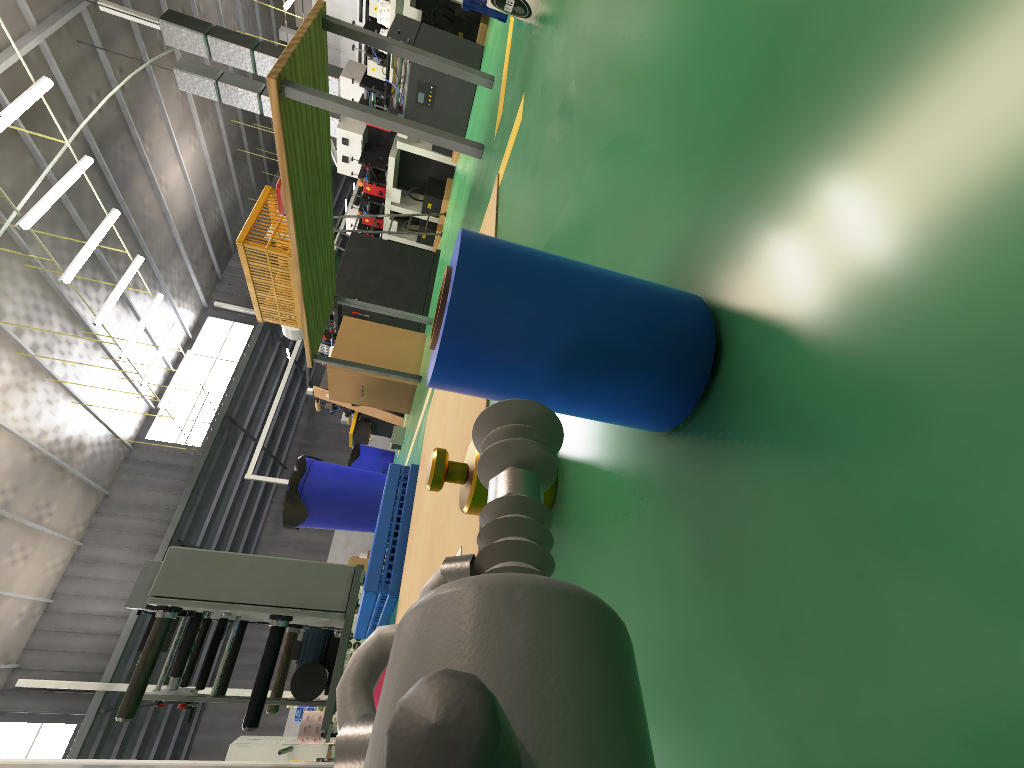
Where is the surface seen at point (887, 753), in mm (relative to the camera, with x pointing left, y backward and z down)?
(-75, -91, 73)

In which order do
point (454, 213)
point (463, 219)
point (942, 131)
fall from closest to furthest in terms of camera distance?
point (942, 131)
point (463, 219)
point (454, 213)

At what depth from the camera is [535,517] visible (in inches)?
3.78

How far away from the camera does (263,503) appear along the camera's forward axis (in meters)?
13.021

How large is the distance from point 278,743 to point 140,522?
6.054 metres

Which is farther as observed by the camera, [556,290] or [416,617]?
[556,290]

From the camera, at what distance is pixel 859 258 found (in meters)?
0.119

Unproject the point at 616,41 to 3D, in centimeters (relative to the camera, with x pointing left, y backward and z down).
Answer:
(-8.3, -36.1, -27.1)

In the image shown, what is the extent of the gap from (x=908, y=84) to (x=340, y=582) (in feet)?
9.241

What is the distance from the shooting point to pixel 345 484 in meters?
3.577

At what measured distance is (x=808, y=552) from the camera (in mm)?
116

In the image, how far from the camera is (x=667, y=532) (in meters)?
0.173

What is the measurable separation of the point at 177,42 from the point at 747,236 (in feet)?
30.048

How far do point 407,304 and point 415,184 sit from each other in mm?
4114

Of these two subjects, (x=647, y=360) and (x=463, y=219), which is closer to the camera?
(x=647, y=360)

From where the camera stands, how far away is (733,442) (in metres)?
0.149

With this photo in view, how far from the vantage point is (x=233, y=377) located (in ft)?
37.776

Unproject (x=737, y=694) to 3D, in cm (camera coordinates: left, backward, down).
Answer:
(-6.3, -12.8, 8.7)

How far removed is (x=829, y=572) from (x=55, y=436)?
36.159 ft

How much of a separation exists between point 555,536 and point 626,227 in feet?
0.622

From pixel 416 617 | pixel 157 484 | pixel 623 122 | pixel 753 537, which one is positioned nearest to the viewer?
pixel 416 617

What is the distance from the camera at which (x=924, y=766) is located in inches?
3.34

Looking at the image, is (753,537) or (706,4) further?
(706,4)
